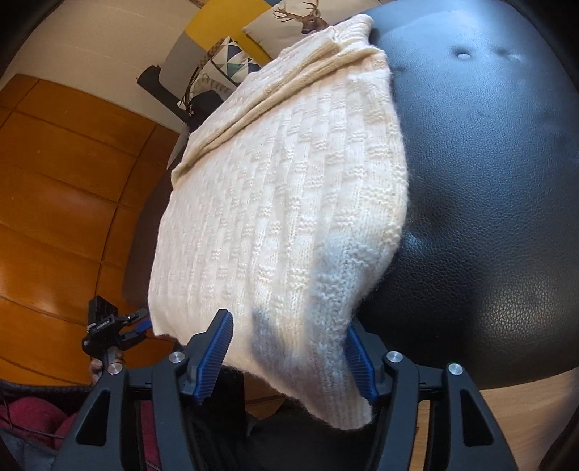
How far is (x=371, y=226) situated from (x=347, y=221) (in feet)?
0.051

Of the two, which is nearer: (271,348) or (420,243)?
(420,243)

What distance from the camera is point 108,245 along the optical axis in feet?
3.358

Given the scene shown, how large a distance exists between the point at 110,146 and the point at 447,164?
1749 mm

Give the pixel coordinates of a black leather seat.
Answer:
[488,180]

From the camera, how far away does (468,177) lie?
0.272 ft

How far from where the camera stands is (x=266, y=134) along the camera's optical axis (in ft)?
0.732

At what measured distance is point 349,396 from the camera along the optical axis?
0.094 metres

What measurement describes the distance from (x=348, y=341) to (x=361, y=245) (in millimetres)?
48

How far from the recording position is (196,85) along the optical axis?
770 mm

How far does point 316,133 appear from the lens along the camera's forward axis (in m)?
0.165

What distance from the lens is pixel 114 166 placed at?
1077 mm

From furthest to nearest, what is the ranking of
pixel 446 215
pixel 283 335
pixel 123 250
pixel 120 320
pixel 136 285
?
pixel 123 250
pixel 136 285
pixel 120 320
pixel 283 335
pixel 446 215

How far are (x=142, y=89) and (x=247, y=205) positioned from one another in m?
1.694

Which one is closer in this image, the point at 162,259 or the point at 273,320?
the point at 273,320

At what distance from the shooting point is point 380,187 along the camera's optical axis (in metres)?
0.114

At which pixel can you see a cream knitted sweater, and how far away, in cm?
[274,217], 17.1 cm

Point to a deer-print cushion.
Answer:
(308,18)

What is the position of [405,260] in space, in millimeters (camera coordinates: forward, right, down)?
(103, 62, 4)

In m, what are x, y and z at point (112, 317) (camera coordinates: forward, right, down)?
(0.309, -0.320, 0.120)
